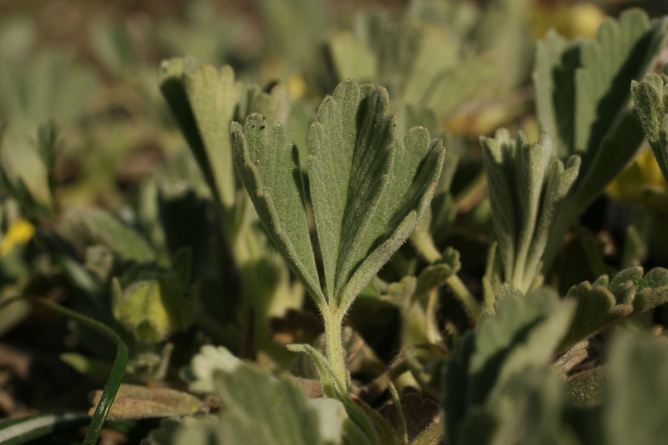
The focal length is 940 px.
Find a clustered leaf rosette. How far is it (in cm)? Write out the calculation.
Pixel: (341, 192)
Opposite edges: (335, 372), (351, 80)
Apparent size = sqrt((351 - 335)^2 + (372 - 80)^2) = 292 px
Actual size ≈ 2.6 cm
Depth = focal length * actual size / apparent size = 940 * 2.6 / 292 = 8.4 cm
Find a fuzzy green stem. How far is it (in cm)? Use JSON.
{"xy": [335, 343], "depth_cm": 8.2}
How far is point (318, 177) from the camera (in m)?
0.08
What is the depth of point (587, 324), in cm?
8.0
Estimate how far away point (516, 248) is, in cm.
9.0
